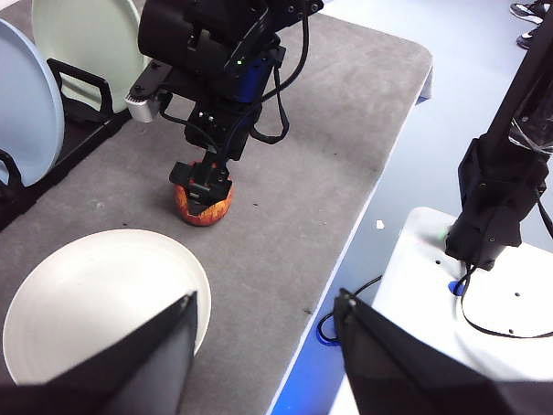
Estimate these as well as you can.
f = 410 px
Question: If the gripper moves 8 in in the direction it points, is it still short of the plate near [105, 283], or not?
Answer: yes

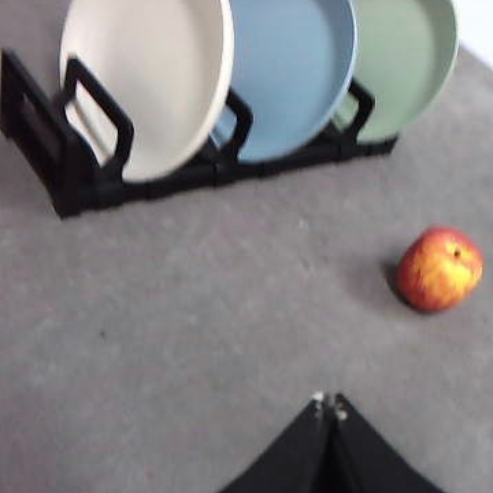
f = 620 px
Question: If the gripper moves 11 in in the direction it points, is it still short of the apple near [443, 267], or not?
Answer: yes

